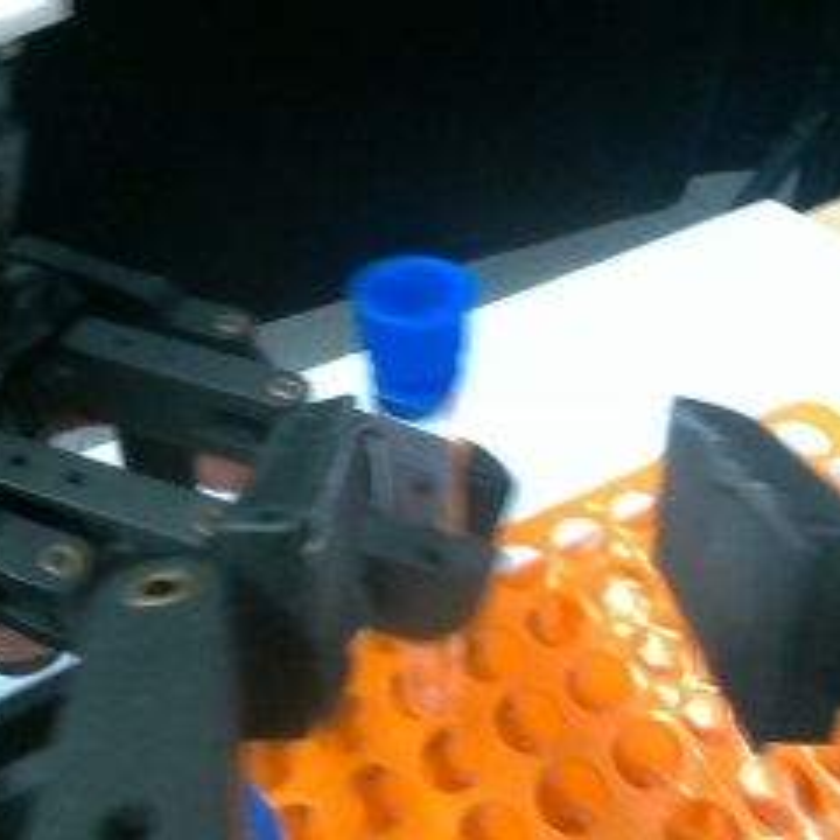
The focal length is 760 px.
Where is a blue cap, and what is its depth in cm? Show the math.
Pixel: (414, 292)
Endpoints: (411, 257), (411, 418)
Size in pixels = 418 − 257 = 161 px
Actual size ≈ 2.3 cm
Distance from the camera = focal length × actual size ÷ size in pixels = 760 × 2.3 ÷ 161 = 10.9 cm
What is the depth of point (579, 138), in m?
1.285
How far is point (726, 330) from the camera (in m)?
0.390
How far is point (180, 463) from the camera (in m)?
0.171
